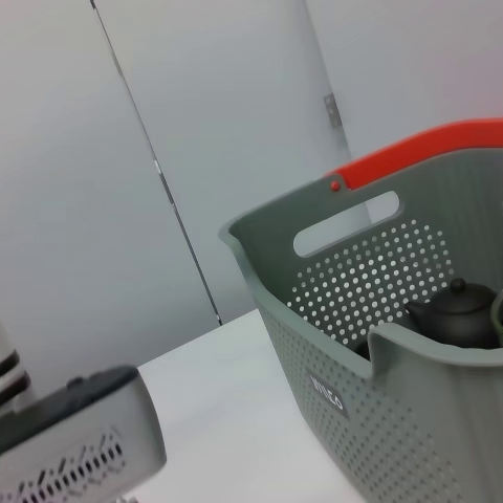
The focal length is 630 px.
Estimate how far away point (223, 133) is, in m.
0.855
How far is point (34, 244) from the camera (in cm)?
85.8
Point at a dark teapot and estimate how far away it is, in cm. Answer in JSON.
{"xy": [455, 319], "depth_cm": 57.0}
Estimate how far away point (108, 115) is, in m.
0.825
